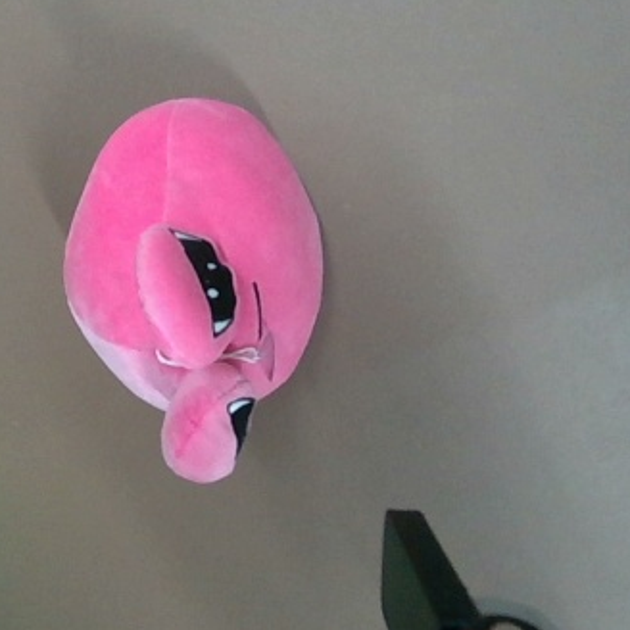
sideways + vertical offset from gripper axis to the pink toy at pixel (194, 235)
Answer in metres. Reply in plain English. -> In the end effector's frame, pointing the fingers straight at the pink toy at pixel (194, 235) calls for a shift of 0.003 metres to the right and 0.064 metres up.
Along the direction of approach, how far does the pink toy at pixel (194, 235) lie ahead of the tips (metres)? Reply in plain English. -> The remaining forward travel before the fingers are even with the pink toy at pixel (194, 235) is 0.178 metres.
